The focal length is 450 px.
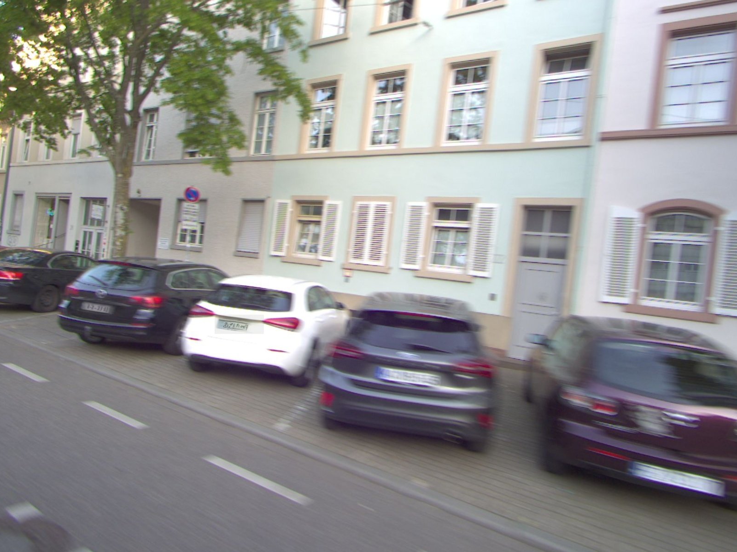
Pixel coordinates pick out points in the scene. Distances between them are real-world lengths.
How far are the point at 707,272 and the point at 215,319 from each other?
8602 millimetres

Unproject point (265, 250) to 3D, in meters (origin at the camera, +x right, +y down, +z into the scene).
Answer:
(-3.12, -0.74, 13.72)

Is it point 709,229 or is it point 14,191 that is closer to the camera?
point 709,229

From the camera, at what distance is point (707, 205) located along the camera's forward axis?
8.33 m

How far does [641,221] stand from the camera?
8.78 m

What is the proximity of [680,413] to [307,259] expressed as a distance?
10.6 metres

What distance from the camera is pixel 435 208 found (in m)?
11.1

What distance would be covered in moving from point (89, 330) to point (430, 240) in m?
7.35

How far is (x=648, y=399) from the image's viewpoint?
11.8 ft

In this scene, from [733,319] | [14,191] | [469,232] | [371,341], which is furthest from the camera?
[14,191]

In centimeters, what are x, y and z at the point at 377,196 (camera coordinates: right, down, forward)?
(23, -200, 1187)

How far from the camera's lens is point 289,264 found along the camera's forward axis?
13.2m

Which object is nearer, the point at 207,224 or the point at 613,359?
the point at 613,359

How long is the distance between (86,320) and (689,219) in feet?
35.7

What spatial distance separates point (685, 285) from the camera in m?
8.96

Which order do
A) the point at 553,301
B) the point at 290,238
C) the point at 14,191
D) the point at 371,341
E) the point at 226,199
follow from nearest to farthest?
the point at 371,341 < the point at 553,301 < the point at 290,238 < the point at 226,199 < the point at 14,191

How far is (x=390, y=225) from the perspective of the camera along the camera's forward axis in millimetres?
11566

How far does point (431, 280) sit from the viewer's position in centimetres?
1095

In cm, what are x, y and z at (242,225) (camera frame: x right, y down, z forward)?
(-401, -155, 1440)

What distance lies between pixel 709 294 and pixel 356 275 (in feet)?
24.6

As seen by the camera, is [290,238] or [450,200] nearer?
[450,200]

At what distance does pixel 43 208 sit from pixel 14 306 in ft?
46.1

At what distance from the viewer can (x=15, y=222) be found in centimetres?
2293
